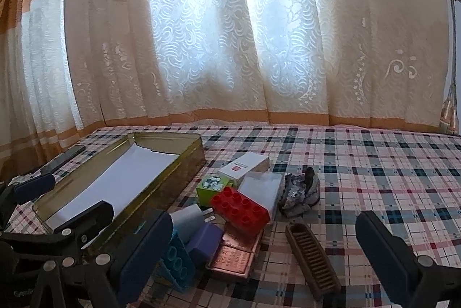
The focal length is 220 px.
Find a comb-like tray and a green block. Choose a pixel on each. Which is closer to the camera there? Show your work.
Comb-like tray: pixel (321, 278), depth ~ 16.9 cm
Green block: pixel (211, 185), depth ~ 28.3 cm
Depths: 16.9 < 28.3
Closer: comb-like tray
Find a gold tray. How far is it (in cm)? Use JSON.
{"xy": [163, 191], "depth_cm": 27.4}
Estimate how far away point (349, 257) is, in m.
0.199
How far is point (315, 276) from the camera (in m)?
0.171
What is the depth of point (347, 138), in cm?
45.5
